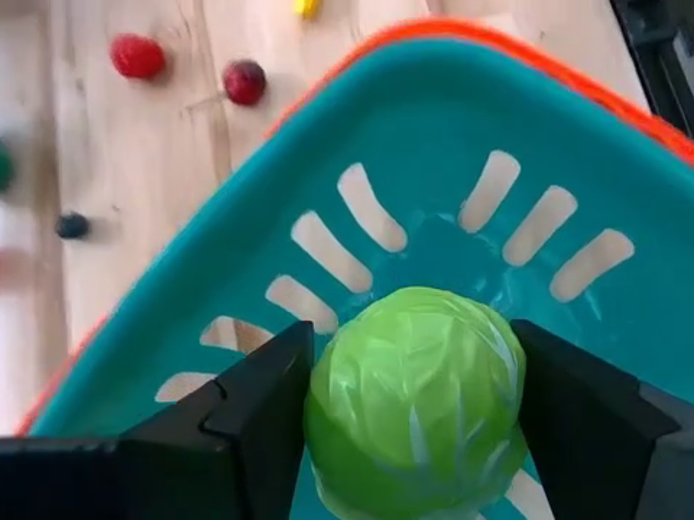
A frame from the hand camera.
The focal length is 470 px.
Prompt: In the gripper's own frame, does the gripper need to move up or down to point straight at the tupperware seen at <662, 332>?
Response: For pointing at the tupperware seen at <662, 332>, the required vertical shift in the gripper's frame is down.

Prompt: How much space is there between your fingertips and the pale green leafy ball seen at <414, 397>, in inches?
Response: Measured from the fingertips, the pale green leafy ball seen at <414, 397> is 1.3 inches away.

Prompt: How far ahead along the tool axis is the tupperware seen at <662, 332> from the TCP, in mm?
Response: The approach-axis offset between the TCP and the tupperware seen at <662, 332> is 64 millimeters.

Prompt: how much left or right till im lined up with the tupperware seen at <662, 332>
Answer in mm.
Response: The arm's lateral step to align the jaws with the tupperware seen at <662, 332> is 101 millimeters right.

